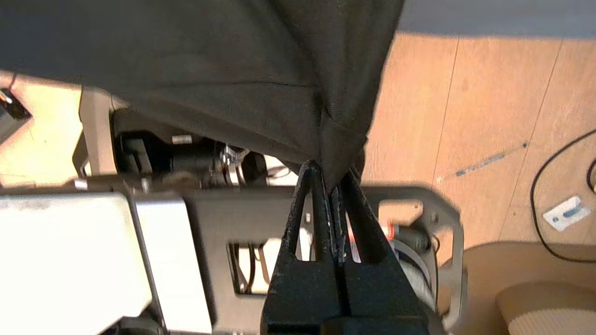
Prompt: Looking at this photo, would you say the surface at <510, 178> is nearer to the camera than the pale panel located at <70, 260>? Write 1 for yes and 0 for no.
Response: 0

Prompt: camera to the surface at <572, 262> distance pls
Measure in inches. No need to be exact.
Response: about 30 in

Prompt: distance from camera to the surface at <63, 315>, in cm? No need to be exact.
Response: about 30 cm

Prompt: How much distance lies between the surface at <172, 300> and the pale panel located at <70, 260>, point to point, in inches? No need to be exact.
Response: about 4 in

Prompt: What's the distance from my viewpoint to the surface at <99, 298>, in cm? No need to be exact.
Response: about 30 cm

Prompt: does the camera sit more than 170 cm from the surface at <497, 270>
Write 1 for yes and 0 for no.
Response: 0

